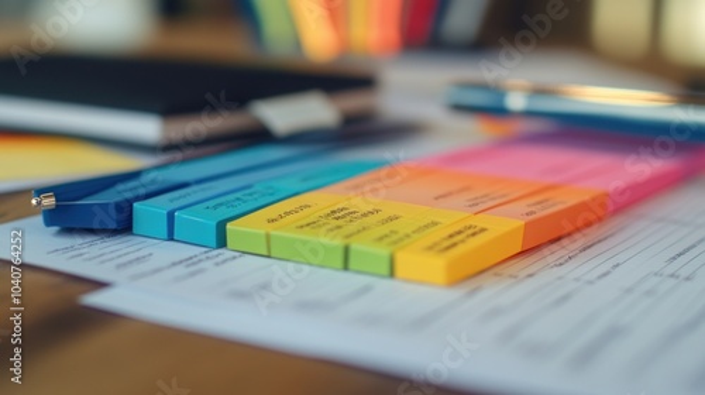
The yellow sticky note at column 334, row 230 sits 28.0 cm from the camera.
Comparing the spot at column 688, row 126 and the spot at column 583, row 281, the more distant object is the spot at column 688, row 126.
The z-distance from the camera to the blue sticky note at column 255, row 199 is 30.4 cm.
Of the spot at column 51, row 277 and the spot at column 148, row 136, the one farther from the camera is the spot at column 148, row 136.
The blue sticky note at column 255, row 199 and the yellow sticky note at column 334, row 230 are 3.2 cm apart.
The spot at column 51, row 277 and the spot at column 148, row 136 are 10.4 cm apart.
